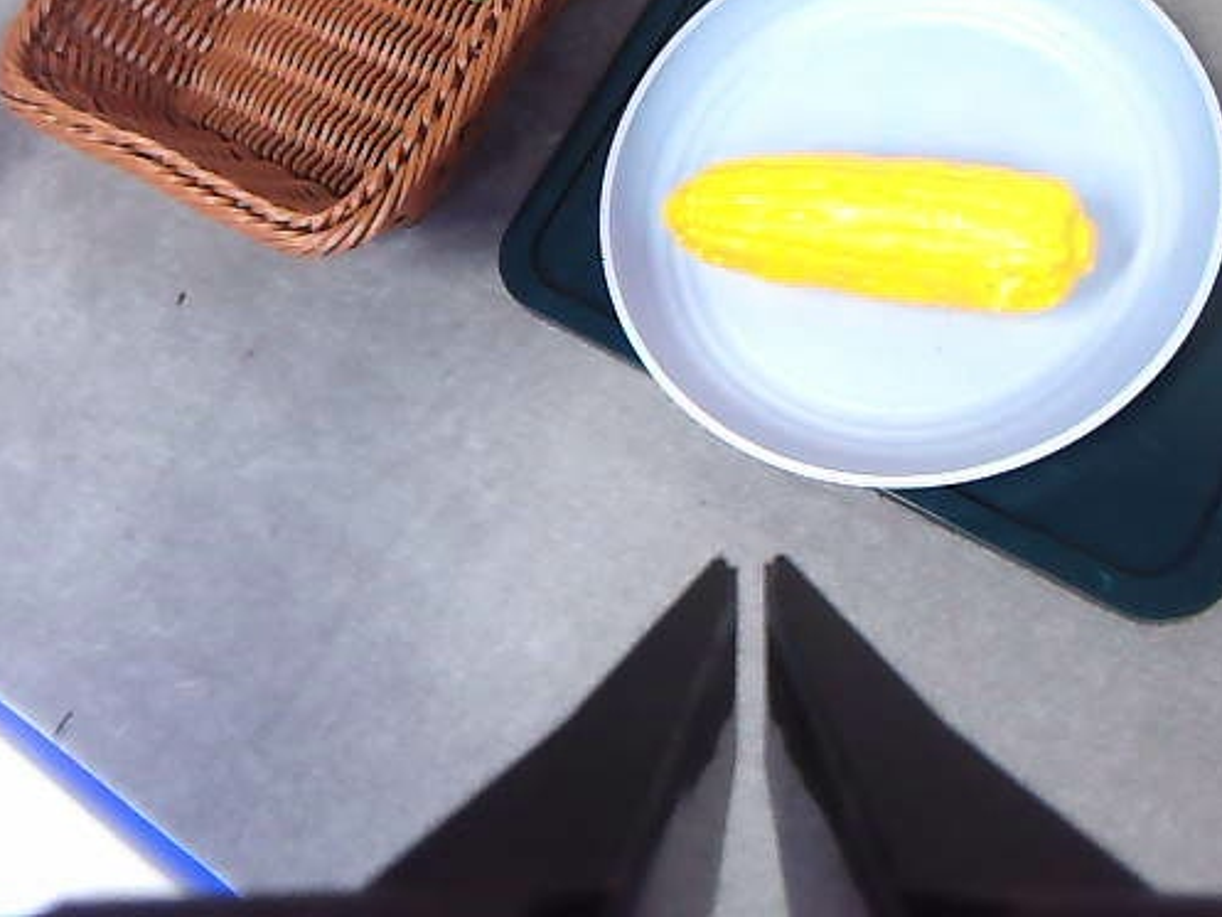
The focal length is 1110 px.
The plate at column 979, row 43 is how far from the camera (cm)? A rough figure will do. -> 39 cm.
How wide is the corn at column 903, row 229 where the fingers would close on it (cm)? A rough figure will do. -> 4 cm.
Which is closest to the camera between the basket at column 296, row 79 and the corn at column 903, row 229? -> The corn.
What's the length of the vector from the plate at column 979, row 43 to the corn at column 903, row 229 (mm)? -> 100 mm.
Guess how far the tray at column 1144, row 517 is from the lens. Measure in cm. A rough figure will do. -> 33 cm.
